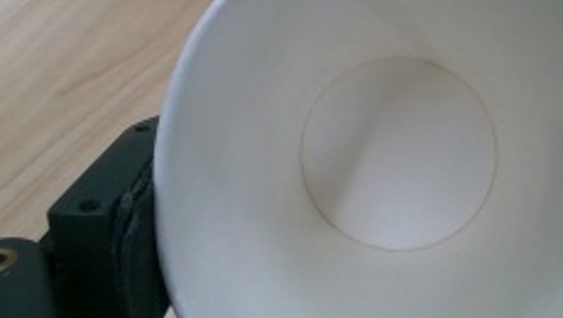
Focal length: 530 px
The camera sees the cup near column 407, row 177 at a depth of 12.3 centimeters.
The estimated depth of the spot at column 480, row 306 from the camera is 9.2 centimeters.
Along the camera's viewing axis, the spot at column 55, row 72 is 23.1 centimeters out.
